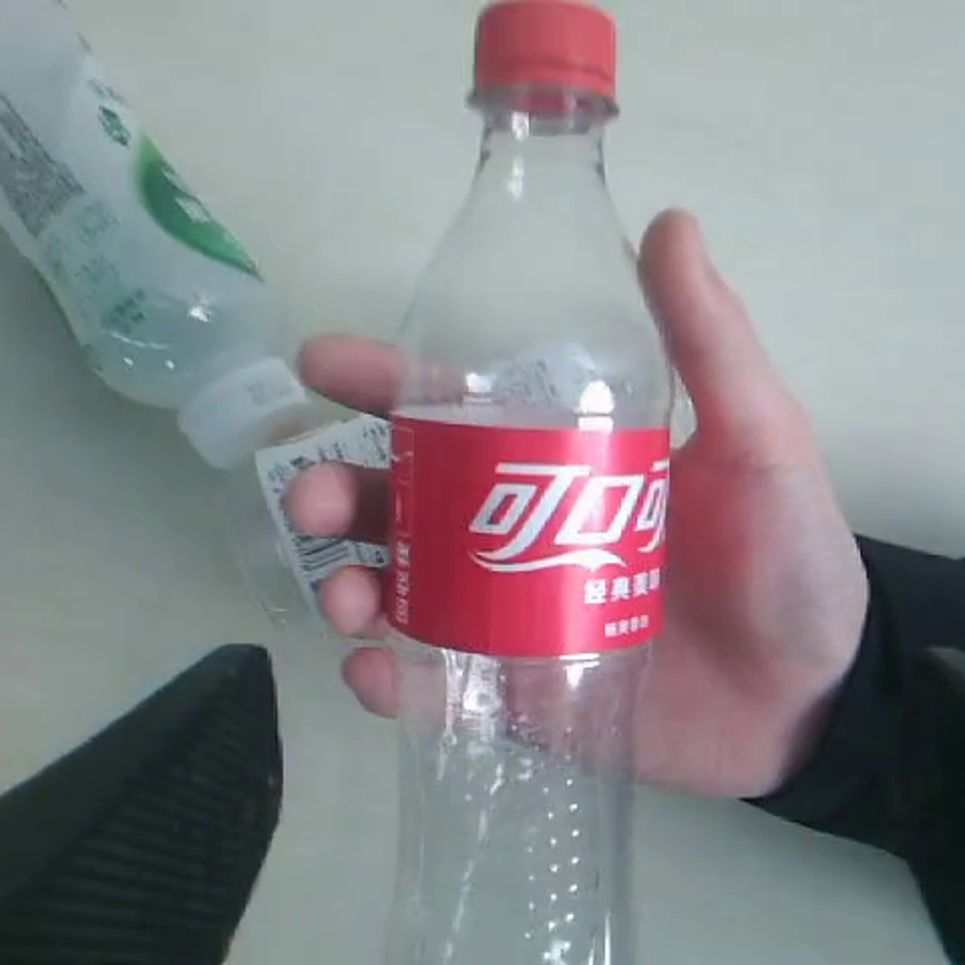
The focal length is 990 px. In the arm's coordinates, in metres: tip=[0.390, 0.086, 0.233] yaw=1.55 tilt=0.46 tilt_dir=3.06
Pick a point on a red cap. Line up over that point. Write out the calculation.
Red cap: pixel (533, 41)
Spot straight below the gripper: (577, 664)
Gap right in the picture ≈ -0.010 m
Gap up in the picture ≈ 0.110 m
Picture right, in the arm's axes = (cos(yaw), sin(yaw)) = (cos(1.55), sin(1.55)) = (0.021, 1.000)
Picture up, in the arm's axes = (-sin(yaw), cos(yaw)) = (-1.000, 0.021)
Move = gap right · picture right + gap up · picture up = -0.010 · (0.021, 1.000) + 0.110 · (-1.000, 0.021) = (-0.110, -0.008) m
Target = tip + move = (0.390, 0.086) + (-0.110, -0.008) = (0.280, 0.078) m
Length of the move = √((-0.110)² + (-0.008)²) = 0.110 m
Lined up already (within 0.02 m)? 0.110 ≥ 0.02, so no
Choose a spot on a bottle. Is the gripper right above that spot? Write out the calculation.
Bottle: pixel (529, 491)
Spot straight below the gripper: (577, 664)
Gap right in the picture ≈ -0.010 m
Gap up in the picture ≈ 0.030 m
Picture right, in the arm's axes = (cos(yaw), sin(yaw)) = (cos(1.55), sin(1.55)) = (0.021, 1.000)
Picture up, in the arm's axes = (-sin(yaw), cos(yaw)) = (-1.000, 0.021)
Move = gap right · picture right + gap up · picture up = -0.010 · (0.021, 1.000) + 0.030 · (-1.000, 0.021) = (-0.030, -0.009) m
Target = tip + move = (0.390, 0.086) + (-0.030, -0.009) = (0.360, 0.077) m
Length of the move = √((-0.030)² + (-0.009)²) = 0.031 m
Lined up (within 0.02 m)? 0.031 ≥ 0.02, so no
